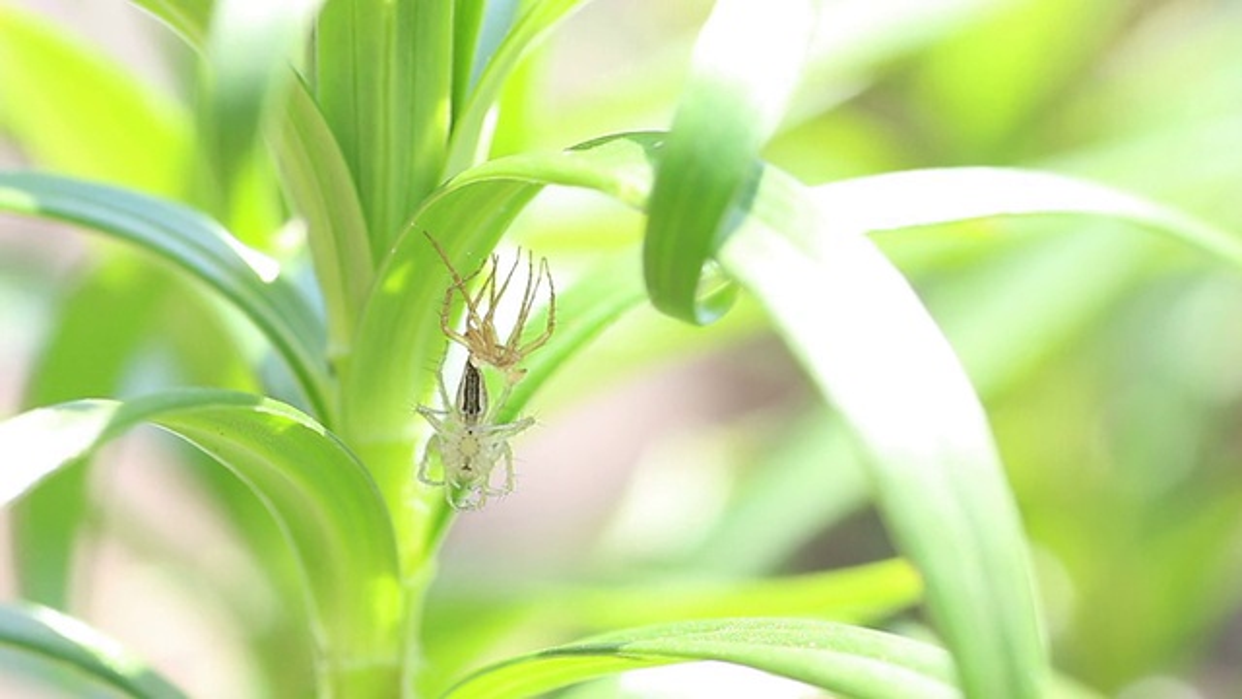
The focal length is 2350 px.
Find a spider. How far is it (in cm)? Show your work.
Position in the image: (486, 313)
Opposite edges: (425, 232), (519, 379)
Apparent size = sqrt((519 - 425)^2 + (379 - 232)^2) = 174 px
Real size ≈ 1.5 cm
Depth = focal length * real size / apparent size = 2350 * 1.5 / 174 = 20.3 cm
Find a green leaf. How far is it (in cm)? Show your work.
Position in the image: (422, 296)
Opposite edges: (352, 443), (627, 136)
Apparent size = sqrt((627 - 352)^2 + (443 - 136)^2) = 412 px
Real size ≈ 3.2 cm
Depth = focal length * real size / apparent size = 2350 * 3.2 / 412 = 18.3 cm
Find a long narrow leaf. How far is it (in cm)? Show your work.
Position in the image: (326, 214)
Opposite edges: (295, 84), (348, 354)
Apparent size = sqrt((348 - 295)^2 + (354 - 84)^2) = 275 px
Real size ≈ 2.1 cm
Depth = focal length * real size / apparent size = 2350 * 2.1 / 275 = 17.9 cm
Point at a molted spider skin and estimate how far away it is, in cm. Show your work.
Position in the image: (468, 445)
Opposite edges: (466, 362), (472, 509)
Apparent size = sqrt((472 - 466)^2 + (509 - 362)^2) = 147 px
Real size ≈ 1.2 cm
Depth = focal length * real size / apparent size = 2350 * 1.2 / 147 = 19.2 cm
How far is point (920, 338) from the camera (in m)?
0.144
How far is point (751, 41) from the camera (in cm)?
14.6
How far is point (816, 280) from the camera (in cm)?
14.4
